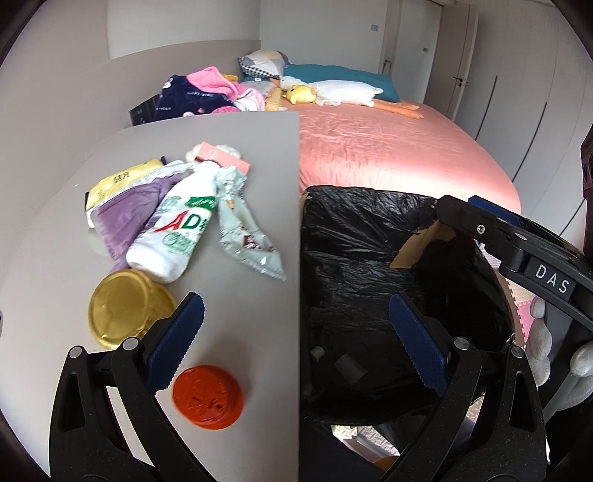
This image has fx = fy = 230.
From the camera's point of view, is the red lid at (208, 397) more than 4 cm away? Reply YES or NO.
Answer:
YES.
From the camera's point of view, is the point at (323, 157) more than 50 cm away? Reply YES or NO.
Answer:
YES.
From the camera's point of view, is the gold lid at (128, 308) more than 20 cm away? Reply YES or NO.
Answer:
NO.
